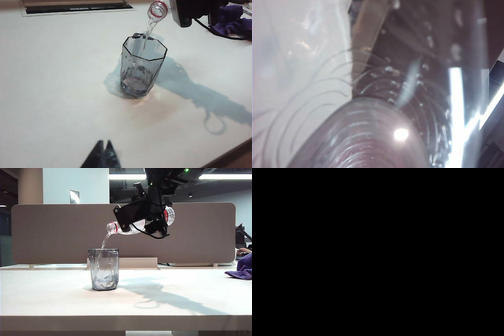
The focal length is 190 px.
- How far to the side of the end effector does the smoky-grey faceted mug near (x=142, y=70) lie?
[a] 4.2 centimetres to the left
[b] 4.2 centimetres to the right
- [b] 4.2 centimetres to the right
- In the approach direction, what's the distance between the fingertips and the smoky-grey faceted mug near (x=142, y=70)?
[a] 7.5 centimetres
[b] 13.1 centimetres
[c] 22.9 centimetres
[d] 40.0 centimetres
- [c] 22.9 centimetres
